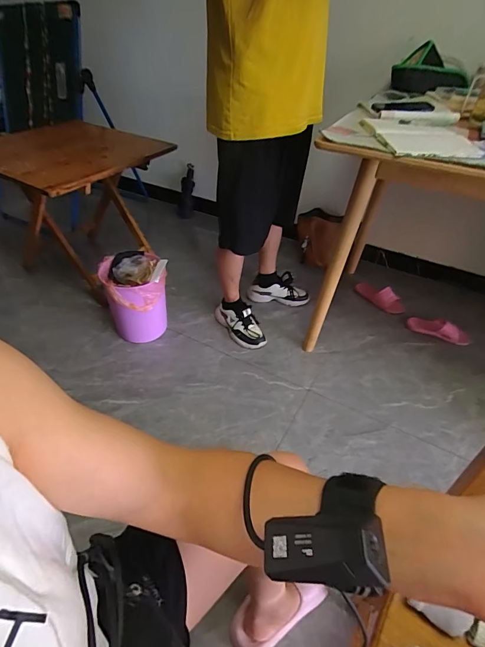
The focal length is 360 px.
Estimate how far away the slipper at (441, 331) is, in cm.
146.2
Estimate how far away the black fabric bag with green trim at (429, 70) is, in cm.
128.0
